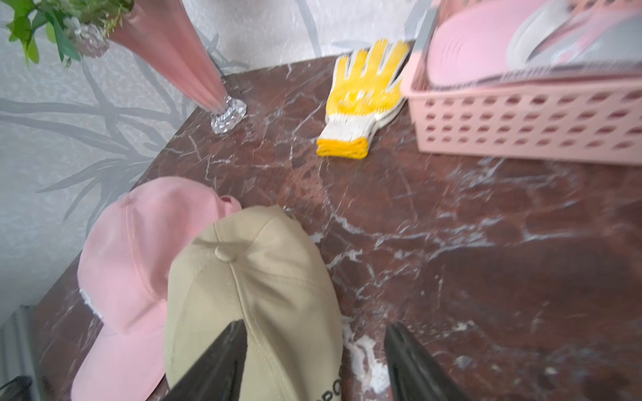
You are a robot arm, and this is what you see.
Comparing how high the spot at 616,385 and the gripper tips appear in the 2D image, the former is lower.
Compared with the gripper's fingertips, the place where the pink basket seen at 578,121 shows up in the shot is higher.
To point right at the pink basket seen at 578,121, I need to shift 199 millimetres to the right and 62 millimetres up.
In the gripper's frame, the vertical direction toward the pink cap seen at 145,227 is down.
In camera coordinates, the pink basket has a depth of 170 millimetres.
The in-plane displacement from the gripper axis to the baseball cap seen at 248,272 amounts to 50 millimetres to the left and 32 millimetres down.
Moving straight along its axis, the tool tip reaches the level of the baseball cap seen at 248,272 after 67 millimetres.
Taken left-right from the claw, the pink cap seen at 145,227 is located 187 millimetres to the left.
